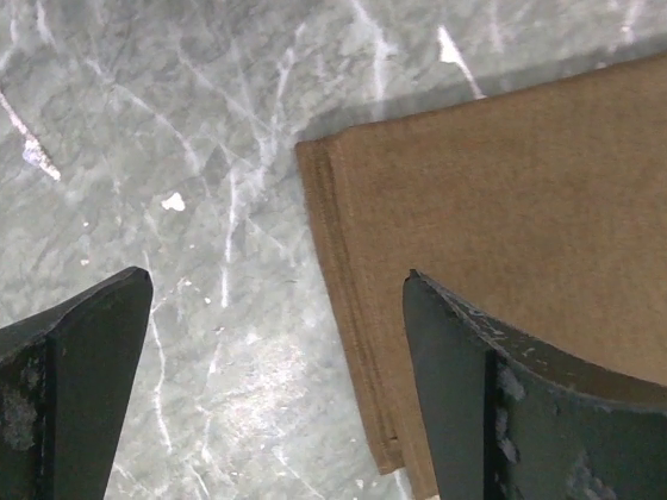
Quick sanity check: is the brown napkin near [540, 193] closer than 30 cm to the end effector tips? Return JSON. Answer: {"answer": true}
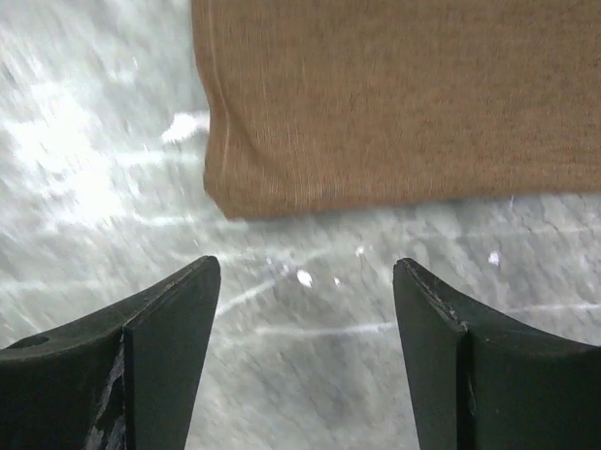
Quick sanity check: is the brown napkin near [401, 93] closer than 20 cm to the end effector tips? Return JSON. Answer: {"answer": true}
